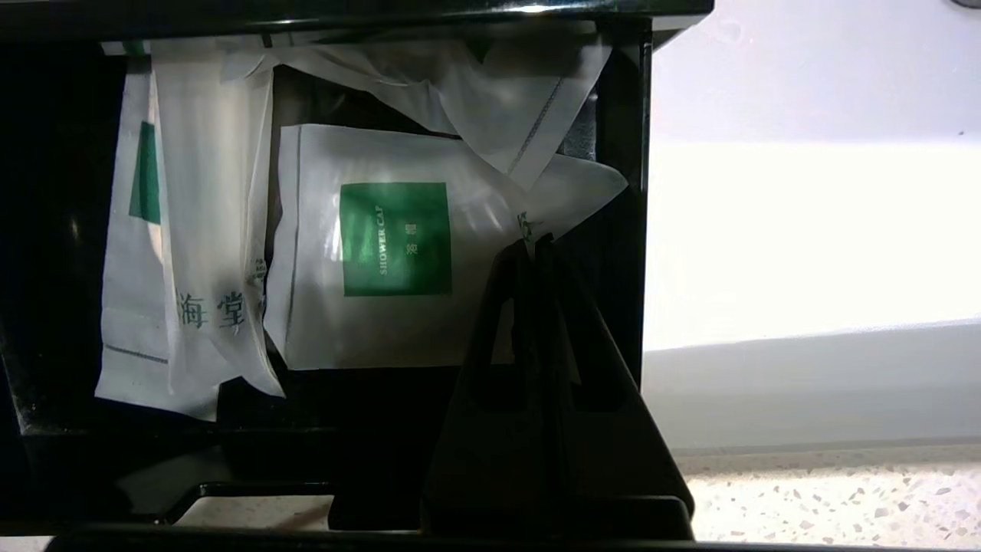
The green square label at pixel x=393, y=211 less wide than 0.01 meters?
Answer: nope
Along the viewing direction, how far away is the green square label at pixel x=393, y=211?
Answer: About 14.4 centimeters.
